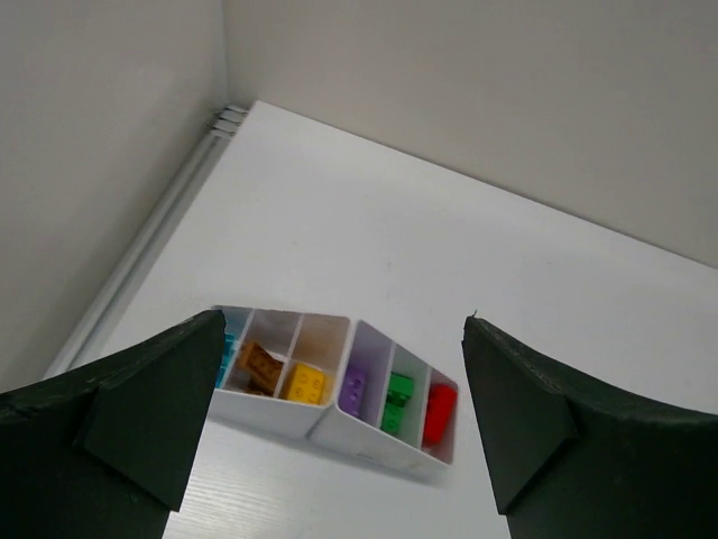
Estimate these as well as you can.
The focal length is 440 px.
How far is pixel (553, 311) from me, looking through this camera? Reply in plain English.
Roughly 693 millimetres from the viewpoint.
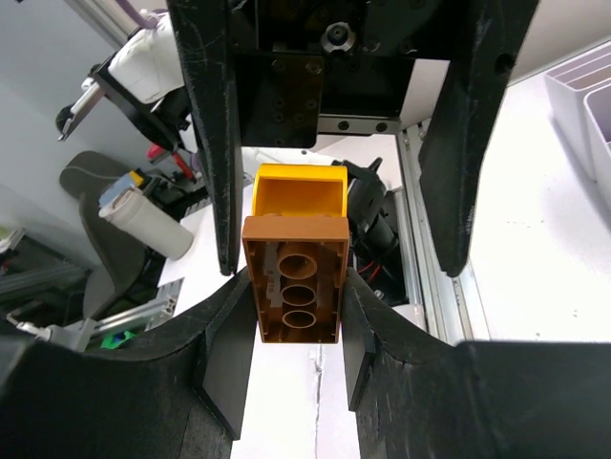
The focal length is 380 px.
How far is pixel (282, 65) from me, looking through this camera? Reply in plain English.
Roughly 151 millimetres from the viewpoint.
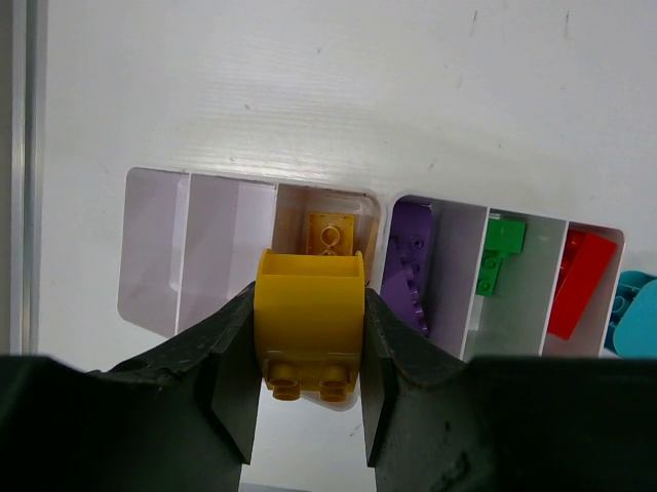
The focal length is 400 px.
How far is pixel (502, 117) from me, looking through this camera? Reply in plain English.
Roughly 287 millimetres from the viewpoint.
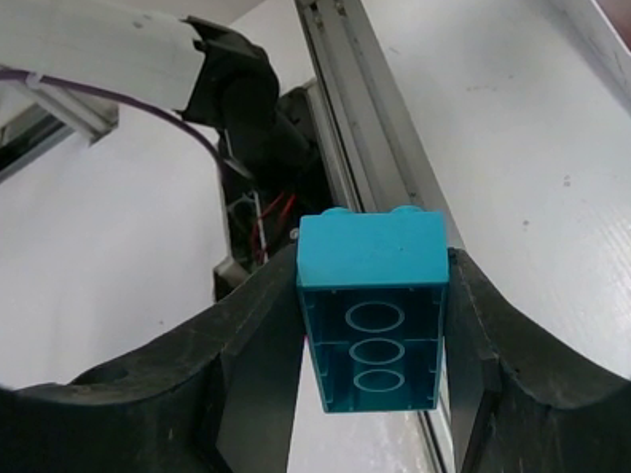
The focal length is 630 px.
How far is pixel (48, 191) from me, looking through this camera? Reply in plain English.
Roughly 825 millimetres from the viewpoint.
